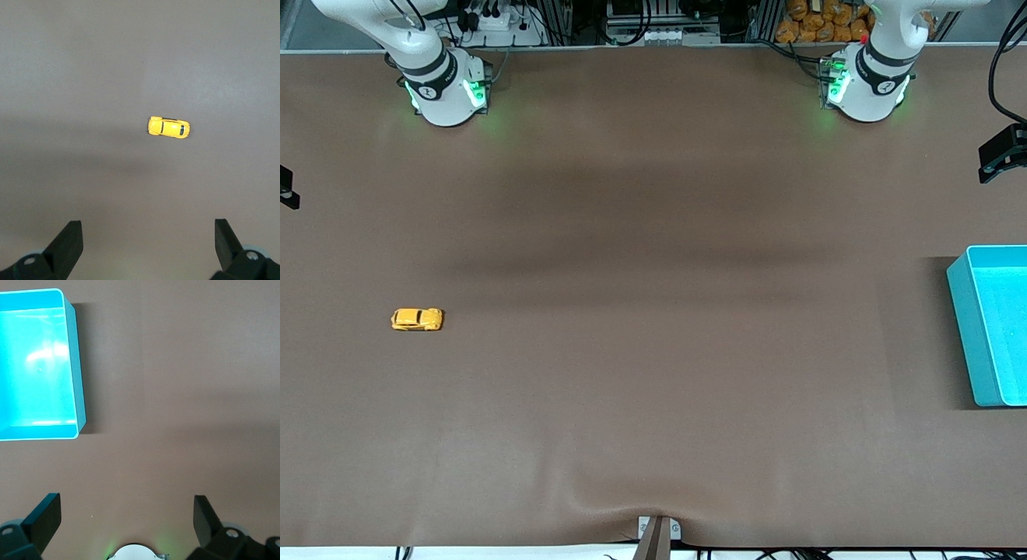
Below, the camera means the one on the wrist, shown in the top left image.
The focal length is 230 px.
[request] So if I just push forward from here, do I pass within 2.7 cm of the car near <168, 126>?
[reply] No.
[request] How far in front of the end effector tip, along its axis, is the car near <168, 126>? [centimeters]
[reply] It's 39.6 cm.
